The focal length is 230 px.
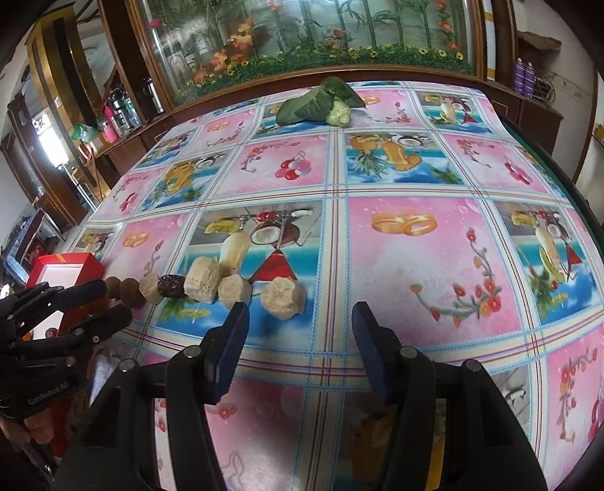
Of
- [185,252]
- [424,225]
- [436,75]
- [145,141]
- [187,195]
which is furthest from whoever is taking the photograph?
[145,141]

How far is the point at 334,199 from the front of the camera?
0.643ft

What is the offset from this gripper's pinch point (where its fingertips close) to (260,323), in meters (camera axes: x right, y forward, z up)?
(-0.025, 0.009, -0.010)

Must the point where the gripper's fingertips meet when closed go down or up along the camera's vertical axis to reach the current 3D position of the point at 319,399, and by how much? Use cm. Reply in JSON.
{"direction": "down", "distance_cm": 4.2}

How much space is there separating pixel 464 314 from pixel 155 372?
0.162 metres

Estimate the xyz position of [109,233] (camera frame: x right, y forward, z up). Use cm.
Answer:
(-28.4, 26.1, 2.4)

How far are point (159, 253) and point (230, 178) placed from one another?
121mm

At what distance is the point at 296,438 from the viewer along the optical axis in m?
0.090

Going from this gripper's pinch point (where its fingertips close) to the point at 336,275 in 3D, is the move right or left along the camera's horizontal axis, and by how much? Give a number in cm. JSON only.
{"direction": "right", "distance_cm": 2.3}

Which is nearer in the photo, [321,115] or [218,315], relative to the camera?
[218,315]

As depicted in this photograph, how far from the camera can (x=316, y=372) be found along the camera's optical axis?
0.114 metres

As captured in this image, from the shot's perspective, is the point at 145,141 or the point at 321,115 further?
the point at 145,141

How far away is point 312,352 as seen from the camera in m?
0.121

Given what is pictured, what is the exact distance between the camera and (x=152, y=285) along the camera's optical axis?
16.0cm

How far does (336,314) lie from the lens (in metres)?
0.133

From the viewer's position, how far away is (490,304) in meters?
0.109

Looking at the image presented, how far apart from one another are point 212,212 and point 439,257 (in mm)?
205

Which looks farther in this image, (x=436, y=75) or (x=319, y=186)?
(x=436, y=75)

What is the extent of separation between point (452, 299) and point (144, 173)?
1.613 ft

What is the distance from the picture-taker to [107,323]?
10.9 centimetres

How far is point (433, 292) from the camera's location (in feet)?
0.415

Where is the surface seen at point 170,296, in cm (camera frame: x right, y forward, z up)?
(-10.0, 15.8, -3.7)

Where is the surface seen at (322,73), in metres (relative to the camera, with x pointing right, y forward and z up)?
(0.108, 0.850, 0.815)

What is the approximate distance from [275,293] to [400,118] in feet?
1.085

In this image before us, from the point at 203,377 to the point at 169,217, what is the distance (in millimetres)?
220

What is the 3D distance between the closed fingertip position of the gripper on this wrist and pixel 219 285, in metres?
0.058

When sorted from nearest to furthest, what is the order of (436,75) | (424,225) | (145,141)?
(424,225) < (436,75) < (145,141)
